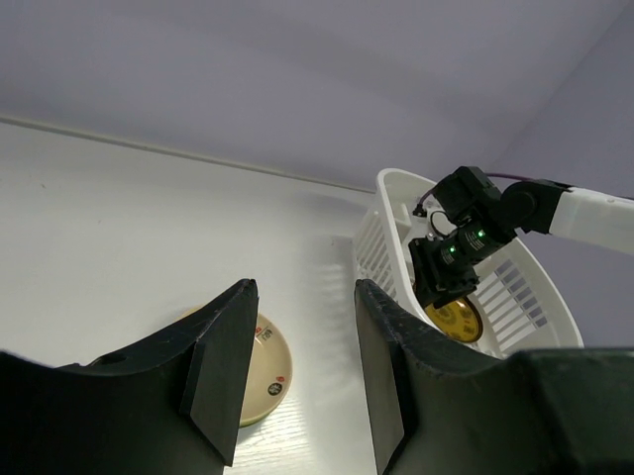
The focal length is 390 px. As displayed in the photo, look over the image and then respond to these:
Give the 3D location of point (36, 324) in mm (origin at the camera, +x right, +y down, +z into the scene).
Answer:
(-294, 84, 397)

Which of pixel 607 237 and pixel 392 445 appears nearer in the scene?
pixel 392 445

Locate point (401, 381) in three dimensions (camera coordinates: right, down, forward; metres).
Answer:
(0.015, 0.025, 0.069)

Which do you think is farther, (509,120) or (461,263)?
(509,120)

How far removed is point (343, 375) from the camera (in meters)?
0.52

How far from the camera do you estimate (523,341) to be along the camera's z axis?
646mm

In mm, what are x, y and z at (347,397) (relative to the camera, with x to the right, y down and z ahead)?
(35, 199, 499)

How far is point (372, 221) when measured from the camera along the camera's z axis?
2.002 ft

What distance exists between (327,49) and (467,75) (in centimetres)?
31.2

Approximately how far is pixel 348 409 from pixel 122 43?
611 mm

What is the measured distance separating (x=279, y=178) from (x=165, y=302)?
1.282ft

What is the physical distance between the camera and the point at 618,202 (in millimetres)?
411

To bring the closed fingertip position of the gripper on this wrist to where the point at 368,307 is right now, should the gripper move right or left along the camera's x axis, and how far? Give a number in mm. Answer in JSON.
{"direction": "right", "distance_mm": 20}

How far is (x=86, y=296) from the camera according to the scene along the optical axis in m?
0.44

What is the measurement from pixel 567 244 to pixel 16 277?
0.96 meters

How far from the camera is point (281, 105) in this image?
71.9 centimetres

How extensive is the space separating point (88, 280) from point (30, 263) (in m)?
0.06

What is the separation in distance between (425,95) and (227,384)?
0.81 meters

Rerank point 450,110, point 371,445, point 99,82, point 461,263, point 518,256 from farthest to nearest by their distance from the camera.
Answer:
1. point 450,110
2. point 518,256
3. point 99,82
4. point 461,263
5. point 371,445

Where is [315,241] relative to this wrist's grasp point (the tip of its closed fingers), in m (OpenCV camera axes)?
(-0.002, -0.018, 0.551)

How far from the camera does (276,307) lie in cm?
55.4

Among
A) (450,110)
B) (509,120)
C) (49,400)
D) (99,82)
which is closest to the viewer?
(49,400)

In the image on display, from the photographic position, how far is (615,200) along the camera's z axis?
41.8 centimetres

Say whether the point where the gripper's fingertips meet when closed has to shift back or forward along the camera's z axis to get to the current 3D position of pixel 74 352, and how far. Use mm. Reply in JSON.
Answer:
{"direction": "forward", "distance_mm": 245}

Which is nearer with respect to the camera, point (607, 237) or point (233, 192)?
point (607, 237)

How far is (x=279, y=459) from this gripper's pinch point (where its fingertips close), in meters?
0.34

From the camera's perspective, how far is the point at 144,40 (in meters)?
0.58
